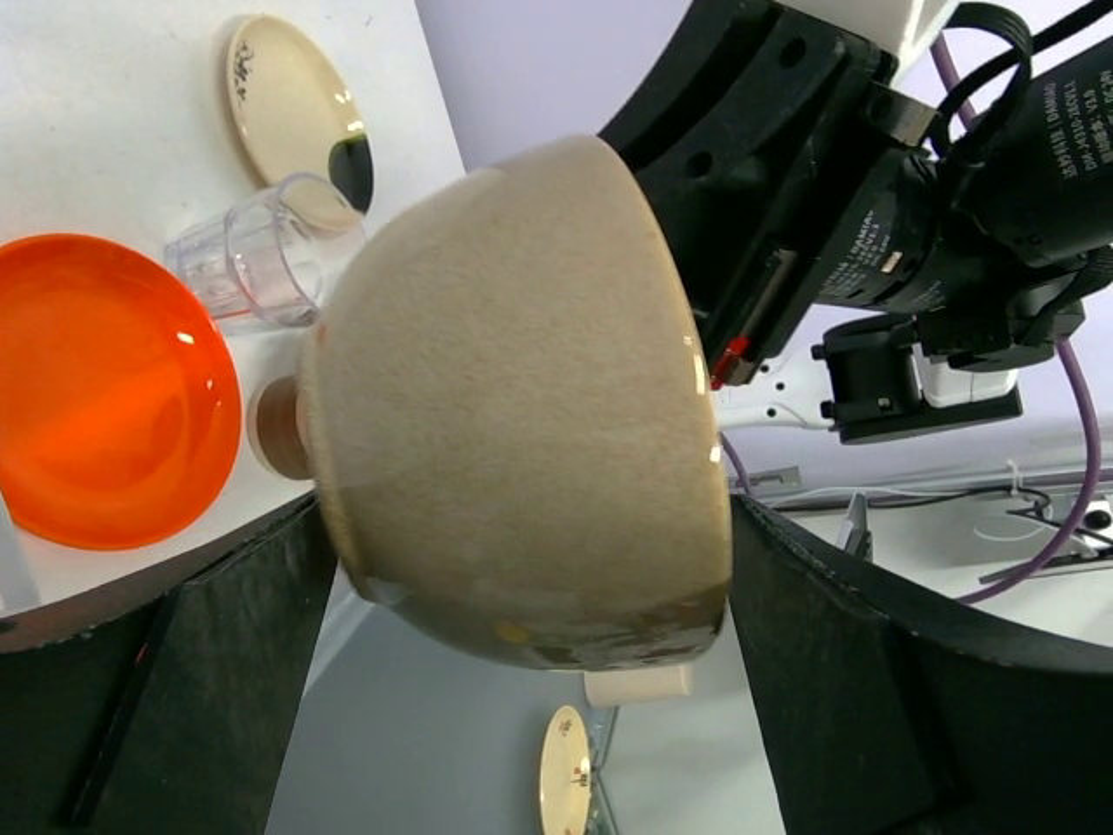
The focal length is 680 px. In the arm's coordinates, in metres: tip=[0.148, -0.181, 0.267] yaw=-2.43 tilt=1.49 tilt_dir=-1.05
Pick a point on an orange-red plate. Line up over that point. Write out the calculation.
Orange-red plate: pixel (117, 373)
Spot straight below the gripper: left of the picture
Gap right in the picture ≈ 0.054 m
Gap up in the picture ≈ 0.122 m
Picture right, in the arm's axes = (cos(yaw), sin(yaw)) = (cos(-2.43), sin(-2.43)) = (-0.757, -0.653)
Picture up, in the arm's axes = (-sin(yaw), cos(yaw)) = (0.653, -0.757)
Move = gap right × picture right + gap up × picture up = 0.054 × (-0.757, -0.653) + 0.122 × (0.653, -0.757) = (0.039, -0.128) m
New position = tip + move = (0.148, -0.181) + (0.039, -0.128) = (0.187, -0.309) m
Length of the move = √(0.039² + (-0.128)²) = 0.134 m
Lined up before moving (within 0.02 m)? 0.134 ≥ 0.02, so no
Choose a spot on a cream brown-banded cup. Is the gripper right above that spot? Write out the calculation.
Cream brown-banded cup: pixel (496, 416)
Spot straight below the gripper: left of the picture
Gap right in the picture ≈ -0.046 m (measured in the arm's xy plane; from this camera angle, the point appears right of the landing spot)
Gap up in the picture ≈ -0.005 m
Picture right, in the arm's axes = (cos(yaw), sin(yaw)) = (cos(-2.43), sin(-2.43)) = (-0.757, -0.653)
Picture up, in the arm's axes = (-sin(yaw), cos(yaw)) = (0.653, -0.757)
Move = gap right × picture right + gap up × picture up = -0.046 × (-0.757, -0.653) + (-0.005) × (0.653, -0.757) = (0.032, 0.034) m
New position = tip + move = (0.148, -0.181) + (0.032, 0.034) = (0.180, -0.147) m
Length of the move = √(0.032² + 0.034²) = 0.047 m
Lined up (within 0.02 m)? 0.047 ≥ 0.02, so no
